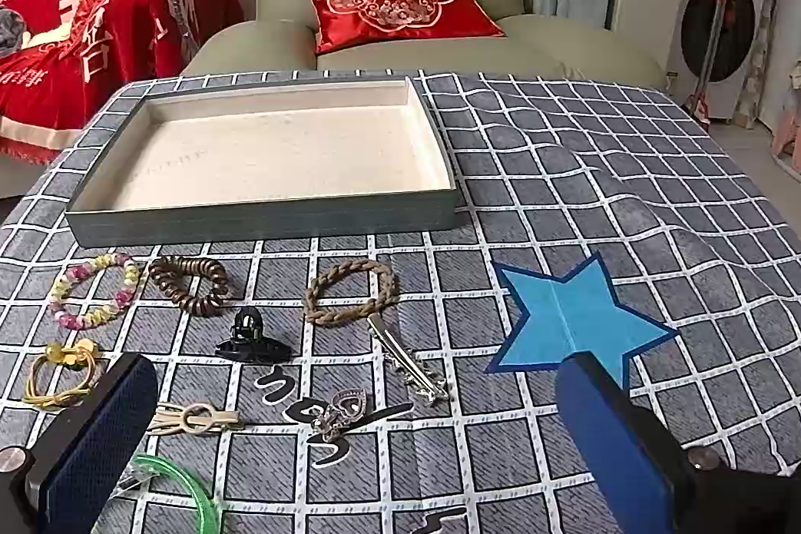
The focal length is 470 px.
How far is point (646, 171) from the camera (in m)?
0.395
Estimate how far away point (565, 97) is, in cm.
52.5
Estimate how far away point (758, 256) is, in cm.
29.7
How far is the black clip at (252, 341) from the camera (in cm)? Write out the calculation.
Actual size ≈ 3.6 cm
Edge pixels: (231, 328), (286, 363)
Size in pixels = √((286 − 231)² + (363 − 328)²) = 65 px
Depth = focal length × actual size ÷ size in pixels = 470 × 3.6 ÷ 65 = 26.0 cm
